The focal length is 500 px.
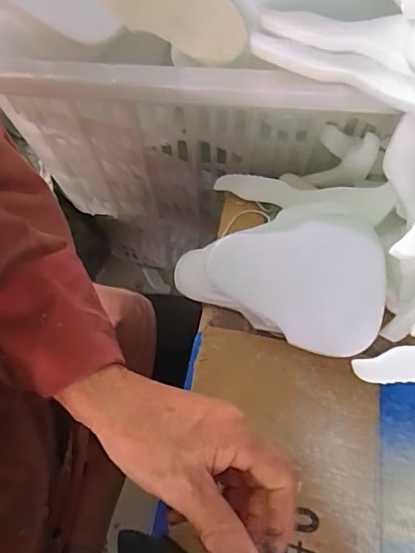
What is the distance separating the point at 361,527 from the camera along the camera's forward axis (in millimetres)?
418

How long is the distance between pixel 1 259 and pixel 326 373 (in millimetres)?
294

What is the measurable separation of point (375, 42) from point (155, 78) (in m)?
0.182

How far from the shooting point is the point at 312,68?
0.405 metres

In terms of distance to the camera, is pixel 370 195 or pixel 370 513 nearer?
pixel 370 513

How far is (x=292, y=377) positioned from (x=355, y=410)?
59 millimetres

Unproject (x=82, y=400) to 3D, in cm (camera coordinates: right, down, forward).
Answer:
(-7.6, 7.2, 29.9)

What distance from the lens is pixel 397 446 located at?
1.474 ft

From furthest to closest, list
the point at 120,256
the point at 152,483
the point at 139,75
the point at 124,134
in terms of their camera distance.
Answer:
the point at 120,256 → the point at 124,134 → the point at 139,75 → the point at 152,483

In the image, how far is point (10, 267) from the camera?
316 mm

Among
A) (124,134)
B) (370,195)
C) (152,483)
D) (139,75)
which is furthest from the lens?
(124,134)

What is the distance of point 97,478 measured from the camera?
52.1 centimetres

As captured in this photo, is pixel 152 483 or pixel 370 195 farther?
pixel 370 195

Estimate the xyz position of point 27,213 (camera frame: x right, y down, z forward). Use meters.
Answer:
(-0.131, -0.047, 0.345)

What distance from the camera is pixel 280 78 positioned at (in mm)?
408

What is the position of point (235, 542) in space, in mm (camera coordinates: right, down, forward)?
(13, 142, 286)

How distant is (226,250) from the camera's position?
1.376 ft

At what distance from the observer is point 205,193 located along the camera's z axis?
68.2 cm

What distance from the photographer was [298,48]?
408 mm

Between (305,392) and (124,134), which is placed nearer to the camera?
(305,392)

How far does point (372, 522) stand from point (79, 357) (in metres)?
0.275

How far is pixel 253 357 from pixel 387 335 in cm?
11.4
